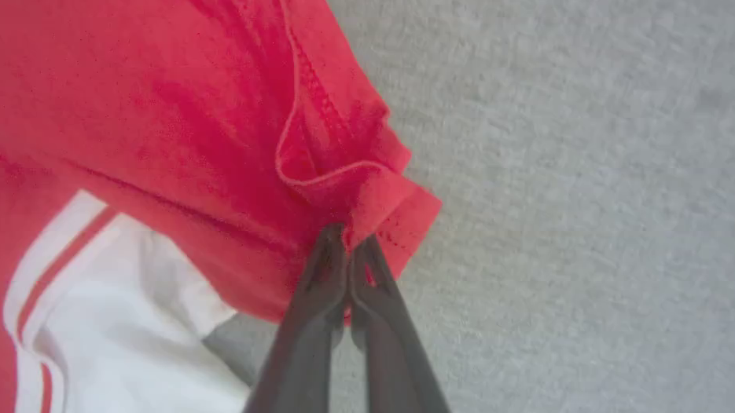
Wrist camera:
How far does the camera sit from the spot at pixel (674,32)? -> About 130 mm
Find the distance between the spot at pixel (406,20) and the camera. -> About 114 mm
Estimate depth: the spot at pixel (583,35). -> About 124 mm
